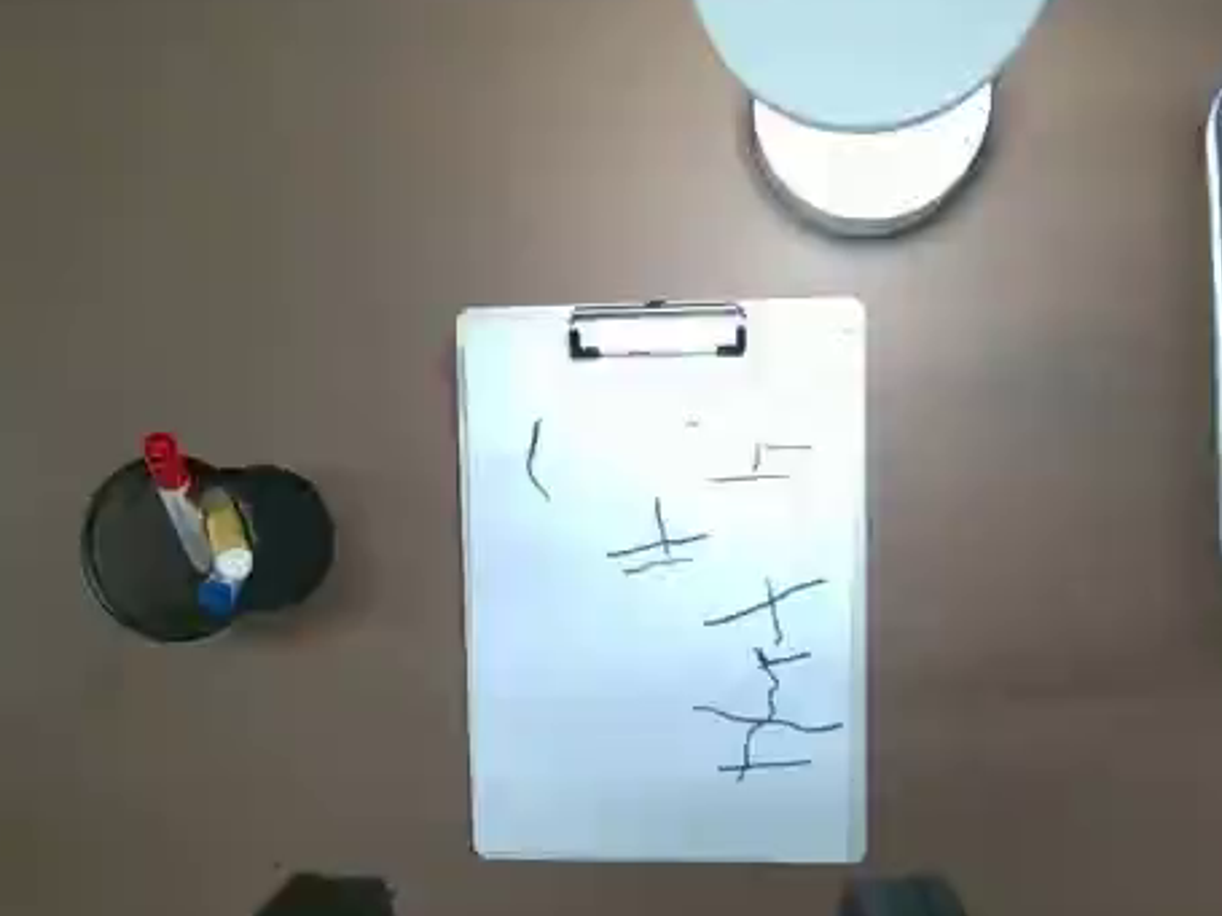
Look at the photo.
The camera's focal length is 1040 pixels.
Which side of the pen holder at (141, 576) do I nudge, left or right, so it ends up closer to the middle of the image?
Left.

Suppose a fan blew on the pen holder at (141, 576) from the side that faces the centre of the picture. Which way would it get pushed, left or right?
Left.

